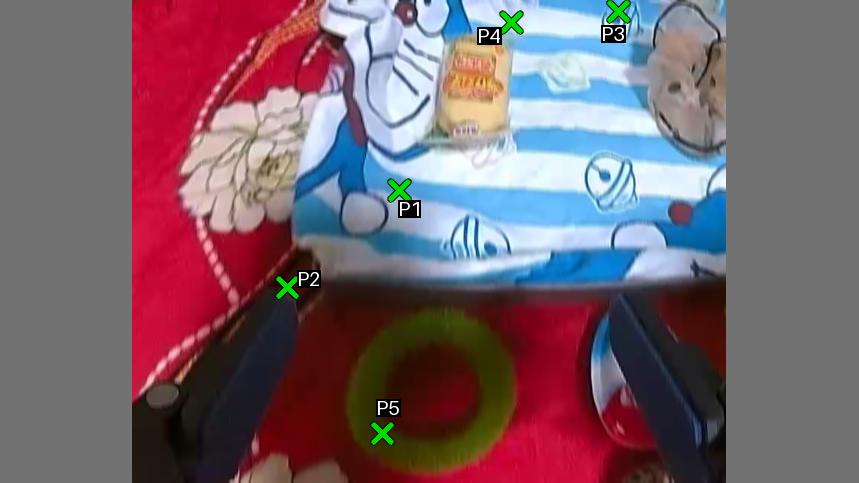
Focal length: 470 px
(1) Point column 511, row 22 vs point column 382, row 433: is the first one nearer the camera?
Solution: No.
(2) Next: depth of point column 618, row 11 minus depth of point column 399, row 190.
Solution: 6.0 cm.
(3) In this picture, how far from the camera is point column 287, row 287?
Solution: 22.9 cm.
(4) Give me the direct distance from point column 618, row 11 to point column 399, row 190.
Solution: 22.5 cm.
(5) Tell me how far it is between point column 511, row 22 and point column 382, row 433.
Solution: 28.2 cm.
